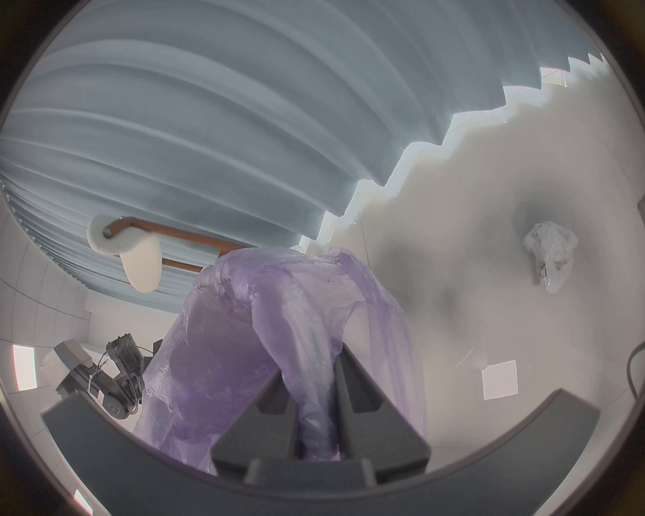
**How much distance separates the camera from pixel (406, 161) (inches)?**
19.6 inches

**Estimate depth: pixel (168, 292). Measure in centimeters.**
151.4 centimeters

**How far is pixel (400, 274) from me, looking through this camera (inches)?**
17.1 inches

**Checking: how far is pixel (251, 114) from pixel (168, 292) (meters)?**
2.038 meters

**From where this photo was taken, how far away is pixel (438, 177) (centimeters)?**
40.0 centimeters

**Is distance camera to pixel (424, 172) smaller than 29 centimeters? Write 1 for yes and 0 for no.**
0

